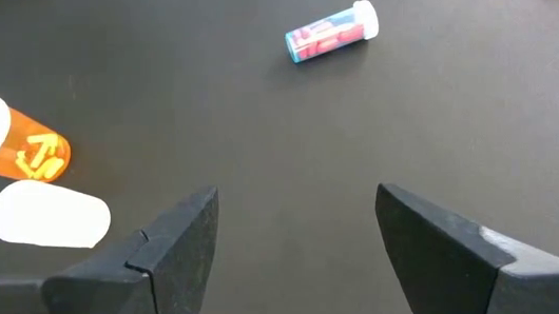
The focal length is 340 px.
Checking: how far is the orange bottle at (2,152) from my camera right now? Answer in m.
Answer: 0.189 metres
At what distance from the camera does the white bottle at (49,216) appear? Answer in m.
Answer: 0.179 metres
Could you check if the spot at (140,96) is closer to the camera than 0.2 metres? Answer yes or no.
Answer: no
How much extra depth does the spot at (331,173) have over the spot at (409,238)? Answer in m.
Answer: 0.141 metres
Could you estimate how far the spot at (436,238) is from the camera? Answer in m.
Answer: 0.075 metres
camera to the spot at (507,123) distance pls
Answer in m.
Answer: 0.227 metres
